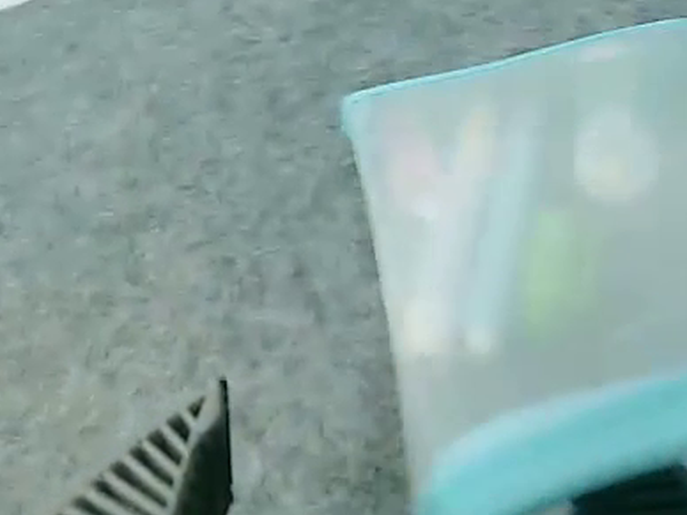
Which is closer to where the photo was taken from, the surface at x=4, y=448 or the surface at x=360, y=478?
The surface at x=360, y=478.

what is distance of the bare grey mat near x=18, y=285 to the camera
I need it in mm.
281 mm.

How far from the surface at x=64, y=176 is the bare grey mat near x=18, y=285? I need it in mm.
47 mm.

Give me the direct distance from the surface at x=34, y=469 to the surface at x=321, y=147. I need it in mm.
139 mm.

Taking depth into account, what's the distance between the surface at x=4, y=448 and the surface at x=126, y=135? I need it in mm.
122 mm.

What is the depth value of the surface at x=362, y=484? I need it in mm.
214 mm.

